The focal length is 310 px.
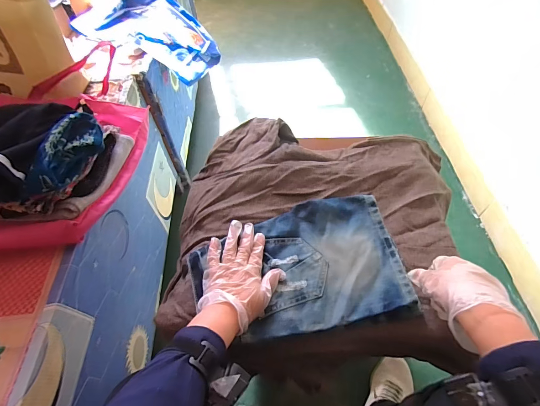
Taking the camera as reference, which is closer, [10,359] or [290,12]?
[10,359]

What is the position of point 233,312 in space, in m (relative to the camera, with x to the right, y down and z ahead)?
(-0.053, 0.160, 0.453)

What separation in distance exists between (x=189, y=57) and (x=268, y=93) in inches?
26.32

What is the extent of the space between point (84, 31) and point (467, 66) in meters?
1.318

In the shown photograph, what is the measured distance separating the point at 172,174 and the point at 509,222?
110.1 centimetres

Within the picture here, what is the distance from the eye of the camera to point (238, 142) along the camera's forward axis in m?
0.731

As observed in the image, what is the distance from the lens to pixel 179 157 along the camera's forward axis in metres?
1.133

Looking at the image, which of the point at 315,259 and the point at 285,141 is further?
the point at 285,141

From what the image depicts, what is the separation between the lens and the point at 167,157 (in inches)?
41.26

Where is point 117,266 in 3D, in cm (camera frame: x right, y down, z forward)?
(-32.5, 13.5, 65.3)

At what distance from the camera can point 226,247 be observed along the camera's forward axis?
0.543 metres

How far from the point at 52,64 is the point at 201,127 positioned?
2.494ft

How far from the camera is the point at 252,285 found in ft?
1.625

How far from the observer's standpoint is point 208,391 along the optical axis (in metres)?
0.375

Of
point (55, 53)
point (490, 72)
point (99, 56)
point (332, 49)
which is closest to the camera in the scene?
point (55, 53)

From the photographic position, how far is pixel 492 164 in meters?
1.042

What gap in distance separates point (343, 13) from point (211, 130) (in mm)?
1278

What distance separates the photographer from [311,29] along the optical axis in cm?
194.5

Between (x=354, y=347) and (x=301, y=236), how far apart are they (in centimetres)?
21.0

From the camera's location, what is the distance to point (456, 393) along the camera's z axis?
334 millimetres

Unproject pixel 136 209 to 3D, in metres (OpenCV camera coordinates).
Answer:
(-0.335, 0.015, 0.766)

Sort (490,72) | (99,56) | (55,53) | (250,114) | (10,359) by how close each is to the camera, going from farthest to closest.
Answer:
(250,114) → (490,72) → (99,56) → (55,53) → (10,359)

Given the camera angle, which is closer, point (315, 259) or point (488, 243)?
point (315, 259)
